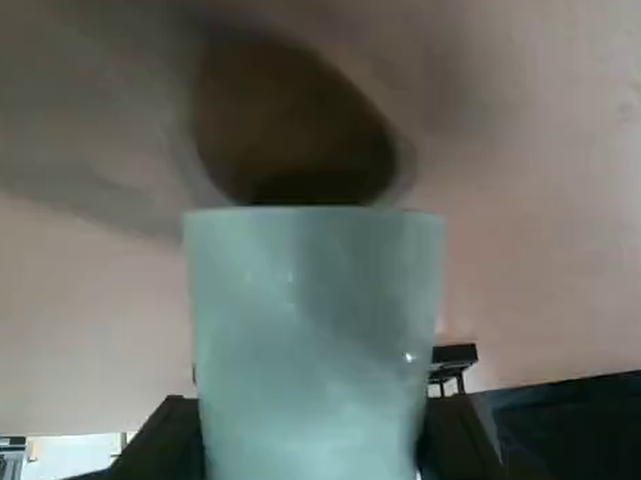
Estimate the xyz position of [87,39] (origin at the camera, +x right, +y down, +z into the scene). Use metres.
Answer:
(-0.045, -0.039, 0.105)

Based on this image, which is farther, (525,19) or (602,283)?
(602,283)

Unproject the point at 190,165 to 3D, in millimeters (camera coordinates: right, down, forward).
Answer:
(-36, -21, 148)

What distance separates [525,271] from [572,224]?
0.055 metres

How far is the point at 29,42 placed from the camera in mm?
104

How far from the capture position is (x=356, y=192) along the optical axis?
16.8 centimetres

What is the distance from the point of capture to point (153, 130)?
132 mm

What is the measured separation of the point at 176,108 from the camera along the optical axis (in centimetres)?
12.5

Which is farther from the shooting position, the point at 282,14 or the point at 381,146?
the point at 381,146

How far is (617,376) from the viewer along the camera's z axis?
0.823 m

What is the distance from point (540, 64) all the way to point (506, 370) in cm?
50.9

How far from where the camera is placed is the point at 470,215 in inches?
7.47

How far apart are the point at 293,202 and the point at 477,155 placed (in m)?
0.060

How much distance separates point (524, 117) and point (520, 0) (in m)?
0.042

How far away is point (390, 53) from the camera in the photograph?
0.111 metres

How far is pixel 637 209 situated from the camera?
19.4 centimetres

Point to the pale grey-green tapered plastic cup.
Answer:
[312, 372]

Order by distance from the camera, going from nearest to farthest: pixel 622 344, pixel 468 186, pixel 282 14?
pixel 282 14 < pixel 468 186 < pixel 622 344
